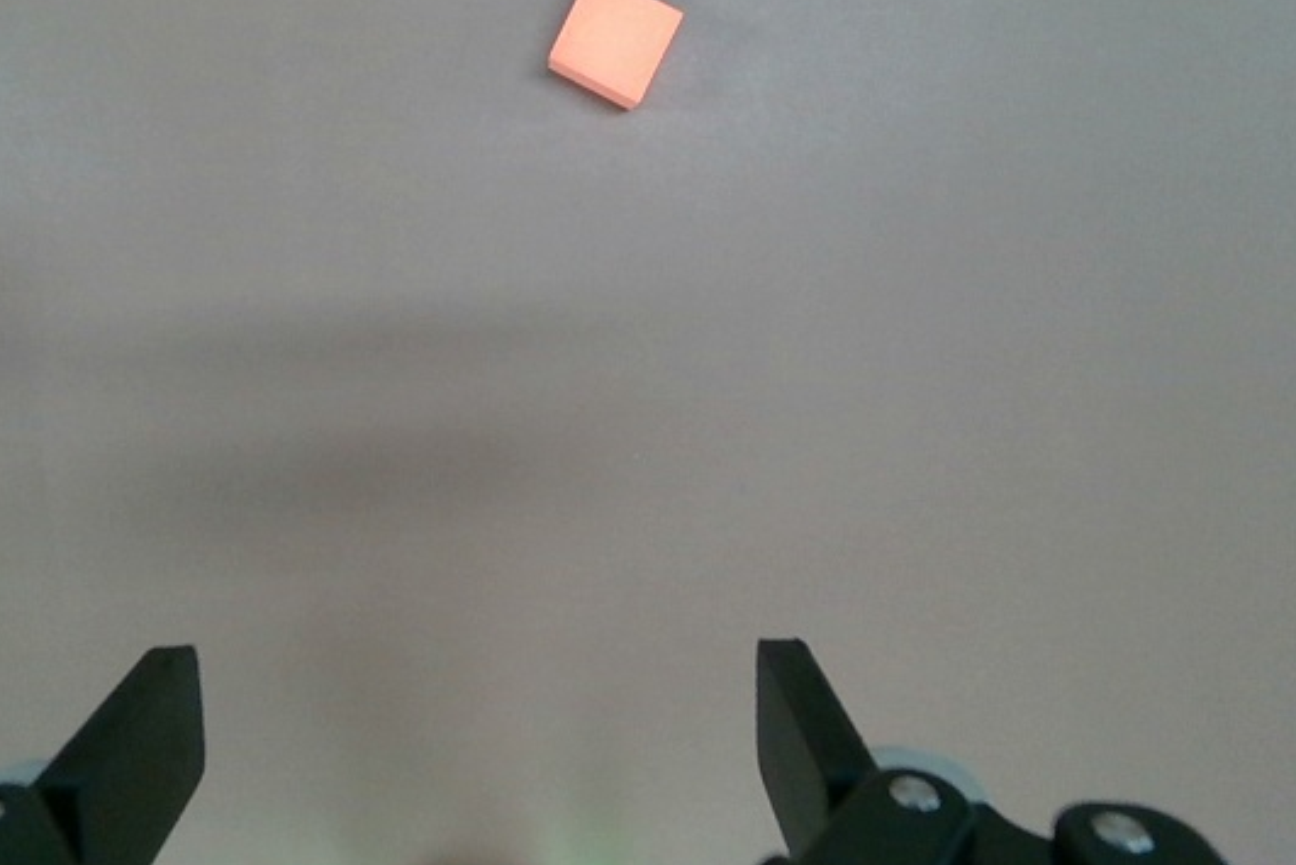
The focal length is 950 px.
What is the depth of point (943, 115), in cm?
62.7
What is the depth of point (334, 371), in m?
0.664
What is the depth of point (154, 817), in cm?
13.6
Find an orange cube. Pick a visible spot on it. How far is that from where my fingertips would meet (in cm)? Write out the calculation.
Where the fingertips would meet: pixel (479, 659), depth ≈ 16.4 cm
Orange cube: pixel (615, 37), depth ≈ 56.8 cm
Ahead = object depth − fingertip depth = 56.8 − 16.4 = 40.4 cm
Right of the fingertips ≈ 5.5 cm
Down from the fingertips ≈ -22.7 cm
Distance = √(ahead² + right² + down²) = √(40.4² + 5.5² + (-22.7)²) = 46.7 cm
